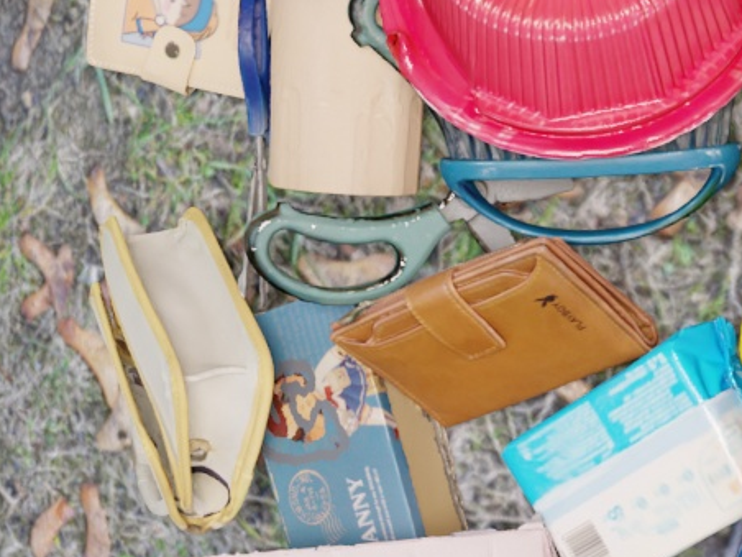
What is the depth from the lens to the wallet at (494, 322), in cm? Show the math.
Edges: (330, 335), (658, 341)
Real size across the line of sight ≈ 16.1 cm
Size in the image = sqrt((658 - 330)^2 + (341 - 335)^2) = 328 px
Focal length ≈ 1510 px
Distance from the camera = focal length * real size / size in the image = 1510 * 16.1 / 328 = 74.1 cm
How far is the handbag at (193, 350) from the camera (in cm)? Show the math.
Edges: (113, 216), (212, 529)
Real size across the line of sight ≈ 18.2 cm
Size in the image = sqrt((212 - 113)^2 + (529 - 216)^2) = 328 px
Distance from the camera = focal length * real size / size in the image = 1510 * 18.2 / 328 = 83.8 cm
